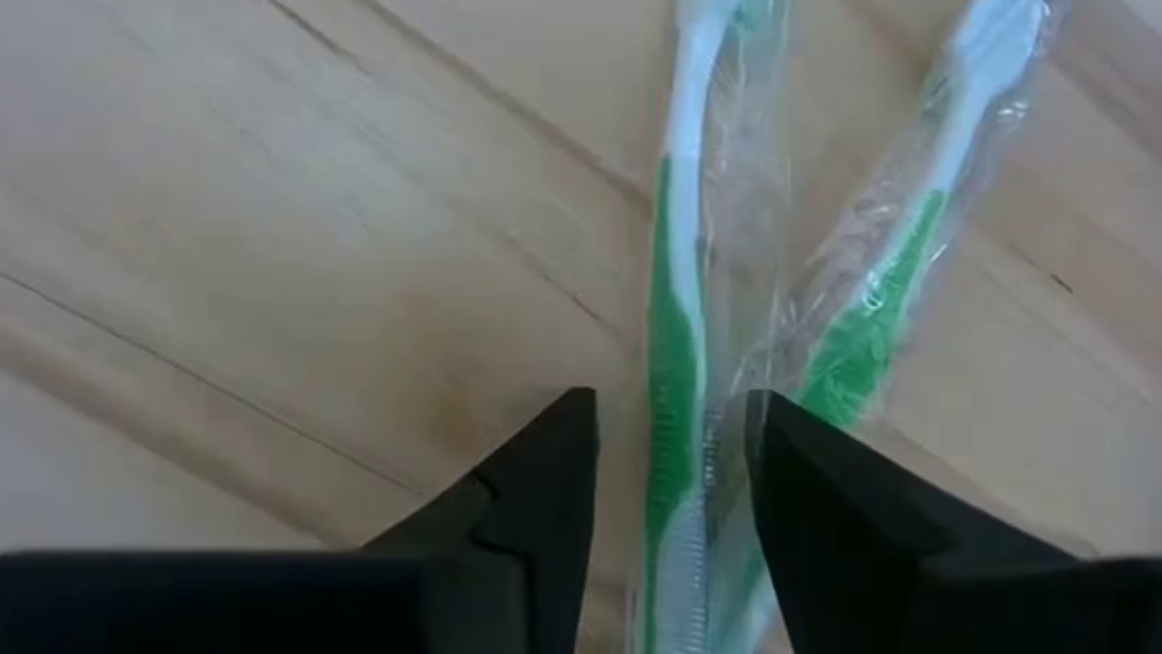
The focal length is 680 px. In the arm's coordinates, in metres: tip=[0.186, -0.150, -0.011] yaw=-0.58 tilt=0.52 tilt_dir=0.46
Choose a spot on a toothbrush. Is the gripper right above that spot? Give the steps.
Toothbrush: at (669, 613)
Spot straight below the gripper: (671, 414)
Gap right in the image ≈ 0.001 m
Gap up in the image ≈ -0.032 m
Image right, in the arm's axes = (cos(yaw), sin(yaw)) = (cos(-0.58), sin(-0.58)) = (0.836, -0.548)
Image up, in the arm's axes = (-sin(yaw), cos(yaw)) = (0.548, 0.836)
Move = gap right · image right + gap up · image up = 0.001 · (0.836, -0.548) + (-0.032) · (0.548, 0.836) = (-0.017, -0.027) m
Target = tip + move = (0.186, -0.150) + (-0.017, -0.027) = (0.169, -0.177) m
Distance to move = √((-0.017)² + (-0.027)²) = 0.032 m
Lined up (within 0.02 m)? 0.032 ≥ 0.02, so no
